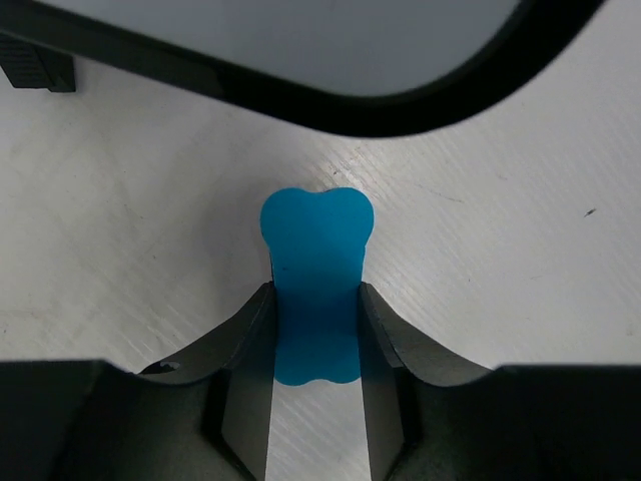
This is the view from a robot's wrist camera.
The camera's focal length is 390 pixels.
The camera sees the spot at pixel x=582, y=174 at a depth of 16 cm.
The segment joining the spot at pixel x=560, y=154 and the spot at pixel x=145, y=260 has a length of 17 cm.
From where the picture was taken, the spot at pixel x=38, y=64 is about 12 cm away.
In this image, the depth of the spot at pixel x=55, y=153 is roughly 14 cm.
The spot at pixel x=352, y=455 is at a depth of 17 cm.
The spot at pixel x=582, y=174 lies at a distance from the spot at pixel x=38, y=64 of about 21 cm.
